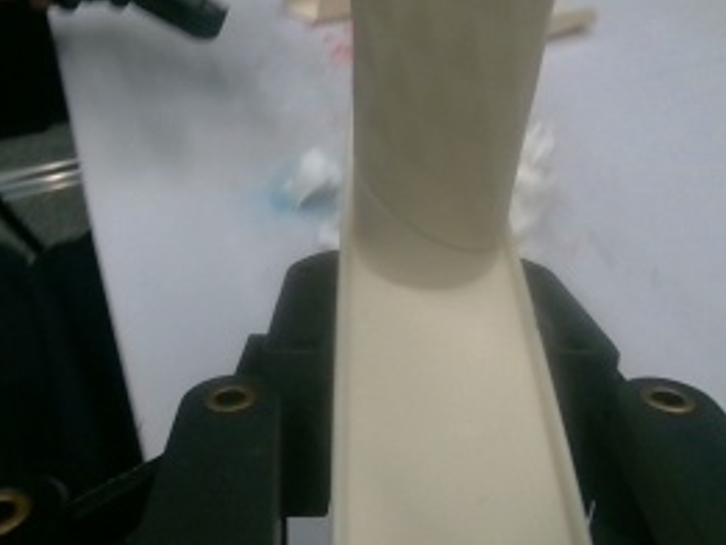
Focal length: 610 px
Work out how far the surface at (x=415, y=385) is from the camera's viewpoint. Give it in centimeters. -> 7.9cm.
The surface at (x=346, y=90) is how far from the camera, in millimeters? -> 352mm.
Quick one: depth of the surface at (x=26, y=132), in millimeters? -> 1311mm.
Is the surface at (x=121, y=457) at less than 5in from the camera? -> No.
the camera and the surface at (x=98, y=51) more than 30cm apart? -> Yes.
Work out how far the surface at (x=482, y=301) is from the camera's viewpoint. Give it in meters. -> 0.090m.
